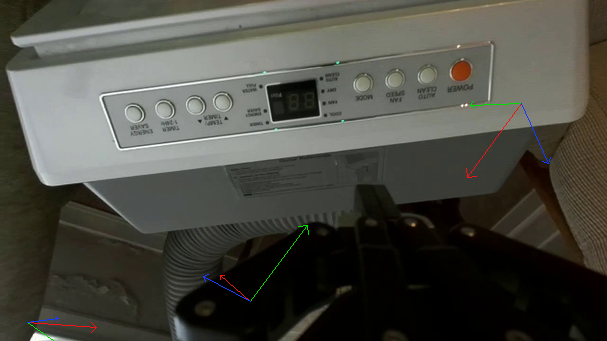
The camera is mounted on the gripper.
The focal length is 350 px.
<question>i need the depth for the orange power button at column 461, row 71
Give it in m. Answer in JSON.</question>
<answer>{"value_m": 0.274}</answer>
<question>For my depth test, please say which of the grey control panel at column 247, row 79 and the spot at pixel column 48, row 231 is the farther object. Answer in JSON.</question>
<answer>{"value": "spot at pixel column 48, row 231"}</answer>
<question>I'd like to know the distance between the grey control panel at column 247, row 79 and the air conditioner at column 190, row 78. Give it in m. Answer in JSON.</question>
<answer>{"value_m": 0.045}</answer>
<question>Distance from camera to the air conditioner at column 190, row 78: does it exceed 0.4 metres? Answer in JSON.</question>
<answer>{"value": false}</answer>
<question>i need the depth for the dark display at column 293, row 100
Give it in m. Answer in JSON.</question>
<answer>{"value_m": 0.284}</answer>
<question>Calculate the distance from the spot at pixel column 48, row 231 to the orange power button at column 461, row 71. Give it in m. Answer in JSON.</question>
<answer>{"value_m": 0.743}</answer>
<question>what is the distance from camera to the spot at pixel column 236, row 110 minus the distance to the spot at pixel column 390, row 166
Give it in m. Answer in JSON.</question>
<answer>{"value_m": -0.062}</answer>
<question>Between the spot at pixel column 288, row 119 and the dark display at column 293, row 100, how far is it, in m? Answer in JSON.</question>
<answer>{"value_m": 0.017}</answer>
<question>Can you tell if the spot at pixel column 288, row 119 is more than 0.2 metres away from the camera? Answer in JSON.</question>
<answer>{"value": true}</answer>
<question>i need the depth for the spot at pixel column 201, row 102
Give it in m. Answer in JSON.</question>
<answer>{"value_m": 0.282}</answer>
